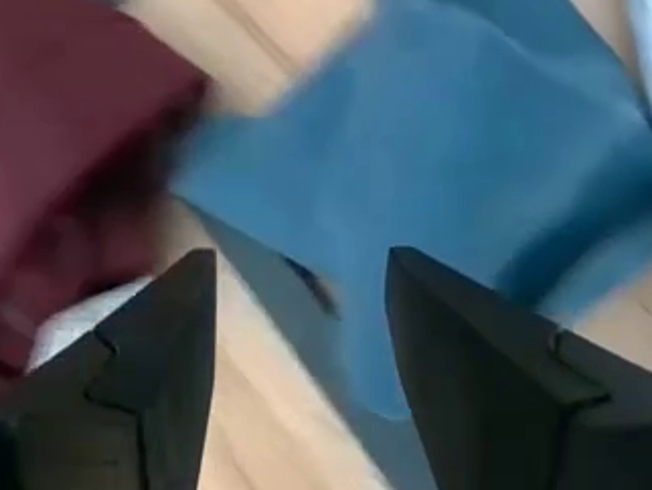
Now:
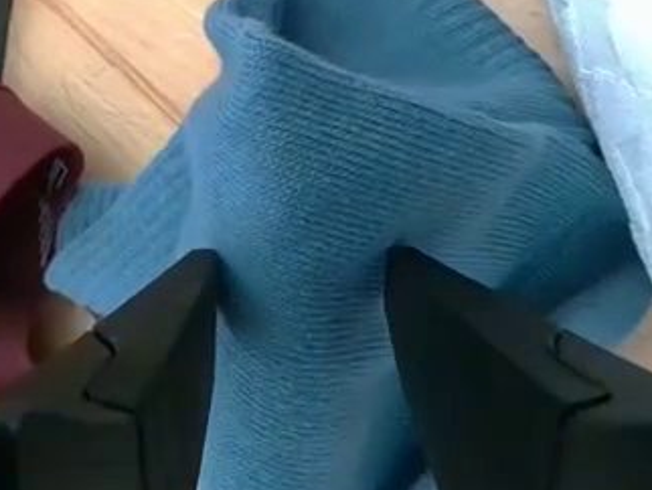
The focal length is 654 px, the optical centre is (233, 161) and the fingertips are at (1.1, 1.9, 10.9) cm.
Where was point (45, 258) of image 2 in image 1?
[160, 172]
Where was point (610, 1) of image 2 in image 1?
out of view
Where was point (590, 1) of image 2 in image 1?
out of view
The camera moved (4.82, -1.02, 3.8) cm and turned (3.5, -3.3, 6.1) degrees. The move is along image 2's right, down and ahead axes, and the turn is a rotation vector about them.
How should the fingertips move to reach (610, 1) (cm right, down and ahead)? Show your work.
Same point in image 1: out of view, so can't triangulate
Estimated depth ~ 11.3 cm
Right of the camera = (x - centre x) * depth / focal length = (610 - 233) * 11.3 / 654 = 6.5 cm
Down from the camera = (y - centre y) * depth / focal length = (1 - 161) * 11.3 / 654 = -2.8 cm
From the fingertips = (right, down, depth) - fingertips = (6.5, -2.8, 11.3) - (1.1, 1.9, 10.9) = (5.4, -4.7, 0.4) cm
Would the fingertips close on that exact spot? no
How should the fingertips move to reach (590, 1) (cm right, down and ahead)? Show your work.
Same point in image 1: out of view, so can't triangulate
Estimated depth ~ 11.7 cm
Right of the camera = (x - centre x) * depth / focal length = (590 - 233) * 11.7 / 654 = 6.4 cm
Down from the camera = (y - centre y) * depth / focal length = (1 - 161) * 11.7 / 654 = -2.9 cm
From the fingertips = (right, down, depth) - fingertips = (6.4, -2.9, 11.7) - (1.1, 1.9, 10.9) = (5.3, -4.8, 0.8) cm
Would the fingertips close on that exact spot? no
